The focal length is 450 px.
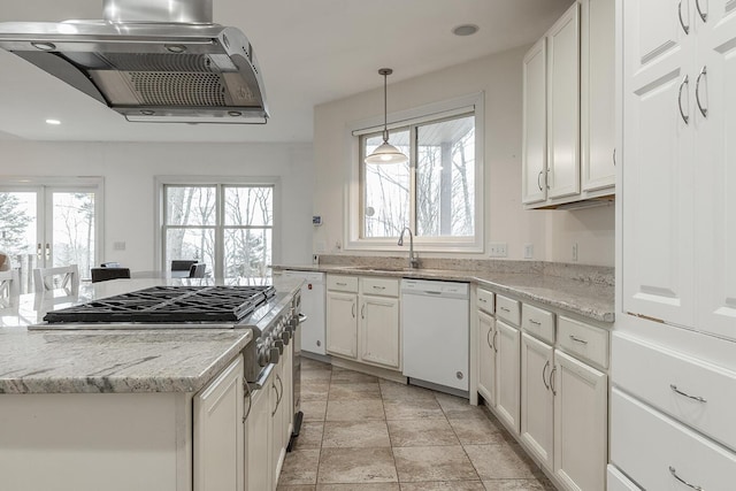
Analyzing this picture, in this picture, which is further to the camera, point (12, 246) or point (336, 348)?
point (12, 246)

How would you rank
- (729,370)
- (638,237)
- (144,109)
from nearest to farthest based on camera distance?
(729,370) < (638,237) < (144,109)

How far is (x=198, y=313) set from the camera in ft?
4.25

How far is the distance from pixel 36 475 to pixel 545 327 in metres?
1.80

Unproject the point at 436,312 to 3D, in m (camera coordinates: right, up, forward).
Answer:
(0.49, -0.47, 3.20)

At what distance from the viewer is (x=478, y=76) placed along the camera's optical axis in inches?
142

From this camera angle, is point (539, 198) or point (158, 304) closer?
point (158, 304)

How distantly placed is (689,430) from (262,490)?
128 centimetres

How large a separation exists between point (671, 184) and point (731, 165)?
191 millimetres

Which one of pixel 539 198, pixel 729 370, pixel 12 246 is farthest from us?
pixel 12 246

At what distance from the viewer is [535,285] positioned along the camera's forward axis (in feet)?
7.83

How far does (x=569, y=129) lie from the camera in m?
2.25

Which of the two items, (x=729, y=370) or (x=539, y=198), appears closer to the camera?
(x=729, y=370)

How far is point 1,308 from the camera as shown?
1605mm

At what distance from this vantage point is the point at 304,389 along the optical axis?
3.42m

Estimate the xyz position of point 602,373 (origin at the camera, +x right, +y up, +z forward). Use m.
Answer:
(0.81, -0.44, 1.56)

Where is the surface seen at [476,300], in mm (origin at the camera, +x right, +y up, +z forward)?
(716, -364, 2965)

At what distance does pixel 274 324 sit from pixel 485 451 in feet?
4.94

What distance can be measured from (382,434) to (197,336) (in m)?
1.76

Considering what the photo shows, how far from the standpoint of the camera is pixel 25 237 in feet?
21.4

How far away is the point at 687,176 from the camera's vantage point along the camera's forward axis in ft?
3.84

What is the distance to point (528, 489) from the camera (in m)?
2.01

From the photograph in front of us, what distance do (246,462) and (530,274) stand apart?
247cm
